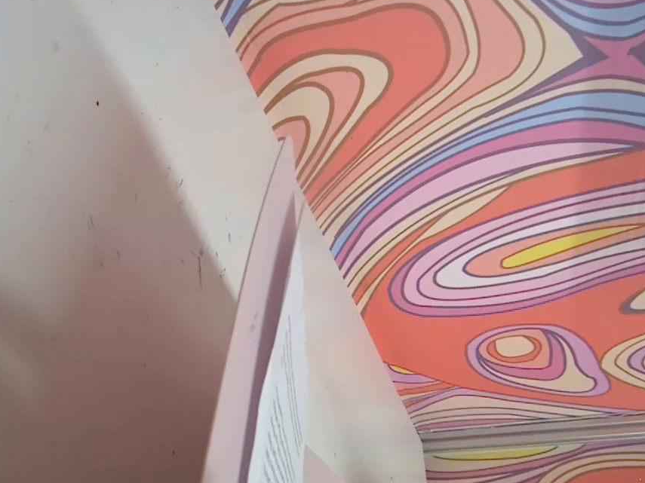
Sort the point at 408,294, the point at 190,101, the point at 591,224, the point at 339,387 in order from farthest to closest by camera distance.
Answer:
the point at 408,294 > the point at 591,224 > the point at 339,387 > the point at 190,101

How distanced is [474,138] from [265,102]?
20.5 cm

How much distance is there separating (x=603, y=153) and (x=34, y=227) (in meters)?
0.554

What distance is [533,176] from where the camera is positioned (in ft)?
1.933

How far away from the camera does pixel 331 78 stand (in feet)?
1.592

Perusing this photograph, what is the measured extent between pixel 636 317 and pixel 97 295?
30.51 inches

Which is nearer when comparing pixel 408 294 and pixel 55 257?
pixel 55 257

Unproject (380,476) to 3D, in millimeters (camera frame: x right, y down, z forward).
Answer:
(64, 256, 586)

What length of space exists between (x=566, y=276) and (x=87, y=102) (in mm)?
643

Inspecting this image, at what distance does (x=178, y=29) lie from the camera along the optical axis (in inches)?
12.52

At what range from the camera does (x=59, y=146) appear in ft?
0.602

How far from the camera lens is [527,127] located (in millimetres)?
545

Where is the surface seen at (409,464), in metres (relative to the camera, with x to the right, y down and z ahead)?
(0.126, 0.319, 0.777)

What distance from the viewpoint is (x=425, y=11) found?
457mm

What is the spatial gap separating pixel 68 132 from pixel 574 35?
433 millimetres

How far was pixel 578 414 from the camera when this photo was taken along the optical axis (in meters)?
0.964

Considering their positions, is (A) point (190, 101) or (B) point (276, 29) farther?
(B) point (276, 29)

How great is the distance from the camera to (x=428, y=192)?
0.591 m

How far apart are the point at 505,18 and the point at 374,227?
0.228 metres

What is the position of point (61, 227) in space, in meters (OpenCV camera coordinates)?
(-0.096, -0.005, 0.174)

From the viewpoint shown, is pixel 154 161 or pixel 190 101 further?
pixel 190 101

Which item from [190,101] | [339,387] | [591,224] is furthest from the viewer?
[591,224]

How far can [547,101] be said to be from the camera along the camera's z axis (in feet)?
1.733
